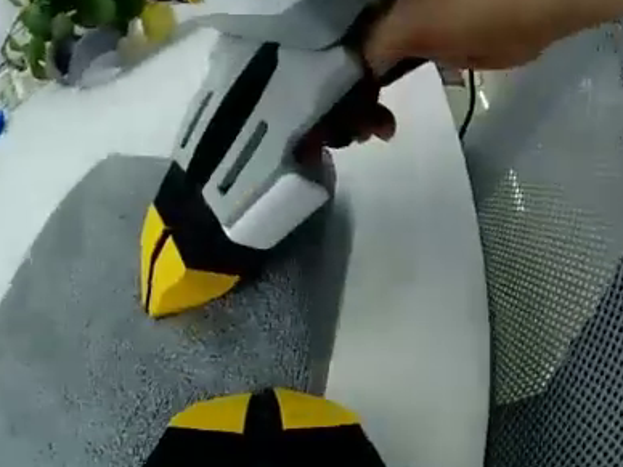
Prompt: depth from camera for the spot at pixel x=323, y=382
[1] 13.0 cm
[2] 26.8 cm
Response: 1

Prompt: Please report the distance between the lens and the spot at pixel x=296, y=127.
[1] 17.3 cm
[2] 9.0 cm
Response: 2

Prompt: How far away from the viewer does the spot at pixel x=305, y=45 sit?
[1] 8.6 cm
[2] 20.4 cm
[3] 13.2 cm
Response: 1

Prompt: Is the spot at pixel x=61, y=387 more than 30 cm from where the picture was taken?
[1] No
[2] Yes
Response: 1

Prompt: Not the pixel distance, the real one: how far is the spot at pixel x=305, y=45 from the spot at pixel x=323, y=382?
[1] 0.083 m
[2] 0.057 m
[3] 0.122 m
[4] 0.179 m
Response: 3

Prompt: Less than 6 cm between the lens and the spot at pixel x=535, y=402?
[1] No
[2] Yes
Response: 1

